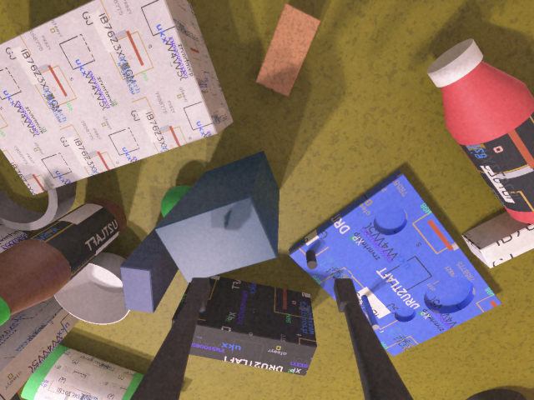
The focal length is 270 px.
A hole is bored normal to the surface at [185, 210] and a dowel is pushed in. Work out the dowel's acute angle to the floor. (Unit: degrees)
0°
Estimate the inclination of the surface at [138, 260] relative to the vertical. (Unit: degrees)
0°
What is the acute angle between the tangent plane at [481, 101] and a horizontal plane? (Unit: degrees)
29°
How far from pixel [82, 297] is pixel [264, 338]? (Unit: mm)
213 millimetres
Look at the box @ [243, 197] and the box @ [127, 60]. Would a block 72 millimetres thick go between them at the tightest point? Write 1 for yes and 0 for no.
0
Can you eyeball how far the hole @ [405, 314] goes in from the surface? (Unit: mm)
5 millimetres
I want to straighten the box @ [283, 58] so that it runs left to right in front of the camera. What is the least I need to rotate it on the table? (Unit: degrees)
67°
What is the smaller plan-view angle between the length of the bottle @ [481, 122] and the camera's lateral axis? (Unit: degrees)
45°
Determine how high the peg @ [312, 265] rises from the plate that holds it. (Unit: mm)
19 millimetres
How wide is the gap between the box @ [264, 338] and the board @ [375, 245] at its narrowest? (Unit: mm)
21 millimetres
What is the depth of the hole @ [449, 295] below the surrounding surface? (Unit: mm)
8 millimetres
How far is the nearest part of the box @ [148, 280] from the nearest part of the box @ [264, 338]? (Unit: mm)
18 millimetres
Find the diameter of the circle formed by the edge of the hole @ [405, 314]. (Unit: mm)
23 millimetres
